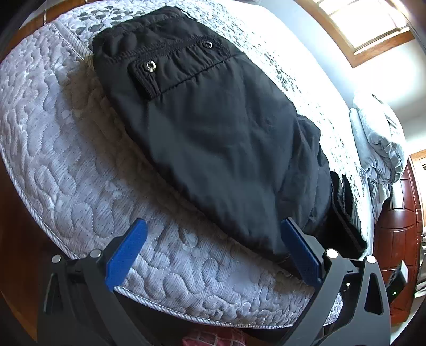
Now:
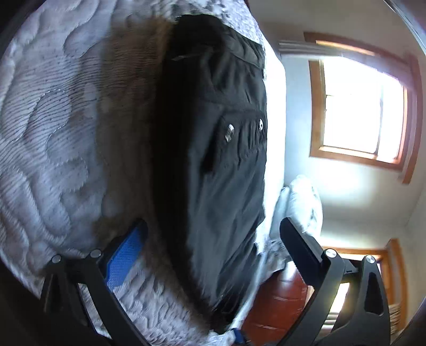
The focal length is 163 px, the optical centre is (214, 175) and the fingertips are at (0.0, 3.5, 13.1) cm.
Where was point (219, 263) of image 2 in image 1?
[263, 190]
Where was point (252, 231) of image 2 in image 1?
[297, 146]
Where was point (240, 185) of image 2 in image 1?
[220, 95]
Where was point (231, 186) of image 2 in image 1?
[204, 99]
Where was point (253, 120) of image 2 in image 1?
[191, 46]
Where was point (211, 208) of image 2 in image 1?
[186, 129]
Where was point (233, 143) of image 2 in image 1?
[166, 69]
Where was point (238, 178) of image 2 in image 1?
[210, 90]
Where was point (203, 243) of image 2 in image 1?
[203, 170]
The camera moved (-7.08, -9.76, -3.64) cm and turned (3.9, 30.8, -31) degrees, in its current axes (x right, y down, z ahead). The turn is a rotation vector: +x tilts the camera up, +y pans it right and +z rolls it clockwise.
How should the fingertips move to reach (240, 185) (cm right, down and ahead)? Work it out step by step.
Match in image 1: (220, 95)
Lens distortion: small
Without the rotation = (220, 95) rotated by (-3.9, -30.8, 31) degrees = (173, 95)
Disparity in y = 95 - 185 = -90 px
Pixels from centre = 95 - 175 = -80 px
Depth = (focal length * move down - pixels from centre * move ahead) / disparity = (163 * (-9.76) - (-80) * (-3.64)) / (-90) = (-1590.88 - 291.2) / (-90) = -1882.08 / (-90) = 20.9 cm
Right of the camera = (x - centre x) * depth / focal length = (240 - 214) * 20.9 / 163 = 3.3 cm
Down from the camera = (y - centre y) * depth / focal length = (185 - 175) * 20.9 / 163 = 1.3 cm
Offset = (right, down, depth) - fingertips = (3.3, 1.3, 20.9) - (0.0, 3.5, 13.1) = (3.3, -2.2, 7.8) cm
Between the fingers? no
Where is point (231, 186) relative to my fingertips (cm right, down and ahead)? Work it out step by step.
Match in image 1: (204, 99)
Lens distortion: small
Without the rotation = (204, 99) rotated by (-3.9, -30.8, 31) degrees = (156, 85)
Disparity in y = 85 - 186 = -101 px
Pixels from centre = 85 - 175 = -90 px
Depth = (focal length * move down - pixels from centre * move ahead) / disparity = (163 * (-9.76) - (-90) * (-3.64)) / (-101) = (-1590.88 - 327.6) / (-101) = -1918.48 / (-101) = 19.0 cm
Right of the camera ≈ 2.1 cm
Down from the camera ≈ 1.4 cm
Offset = (right, down, depth) - fingertips = (2.1, 1.4, 19.0) - (0.0, 3.5, 13.1) = (2.1, -2.1, 5.9) cm
Between the fingers? no
